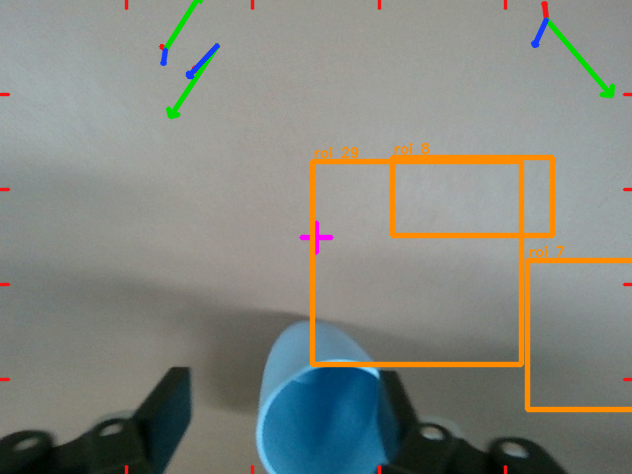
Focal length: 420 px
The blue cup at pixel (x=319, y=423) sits 27.4 centimeters from the camera.
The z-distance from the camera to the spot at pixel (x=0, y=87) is 26.4 centimeters.
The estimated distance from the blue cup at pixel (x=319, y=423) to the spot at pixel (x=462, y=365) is 12.6 centimeters.
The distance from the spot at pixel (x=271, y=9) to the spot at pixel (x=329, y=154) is 10.3 centimeters.
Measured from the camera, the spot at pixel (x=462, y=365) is 32.5 centimeters away.
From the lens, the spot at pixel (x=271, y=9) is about 27.8 centimeters away.
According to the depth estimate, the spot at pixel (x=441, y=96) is 29.8 centimeters from the camera.
